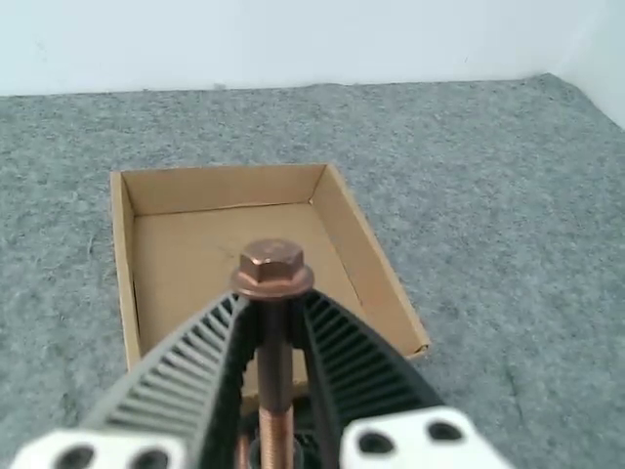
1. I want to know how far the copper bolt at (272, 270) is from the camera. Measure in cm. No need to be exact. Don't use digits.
Eleven centimetres
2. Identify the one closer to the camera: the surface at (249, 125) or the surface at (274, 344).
The surface at (274, 344)
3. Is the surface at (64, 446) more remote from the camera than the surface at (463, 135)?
No
